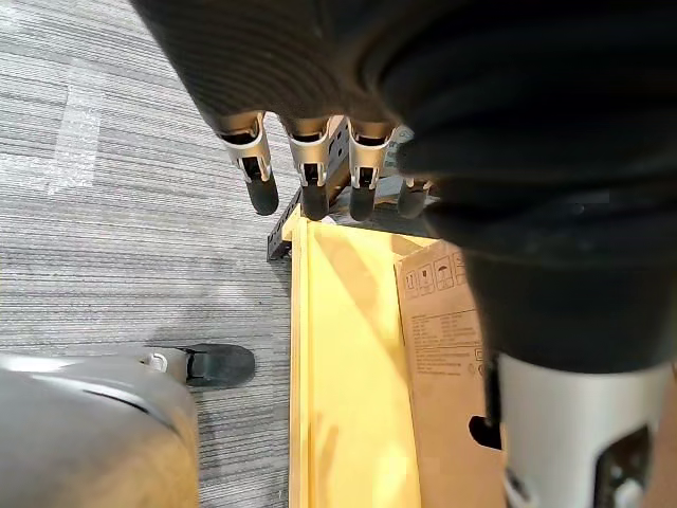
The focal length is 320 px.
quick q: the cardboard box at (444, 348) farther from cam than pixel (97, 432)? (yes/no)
Yes

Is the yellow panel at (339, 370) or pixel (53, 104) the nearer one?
The yellow panel at (339, 370)

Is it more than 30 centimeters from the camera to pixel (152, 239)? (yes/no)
Yes

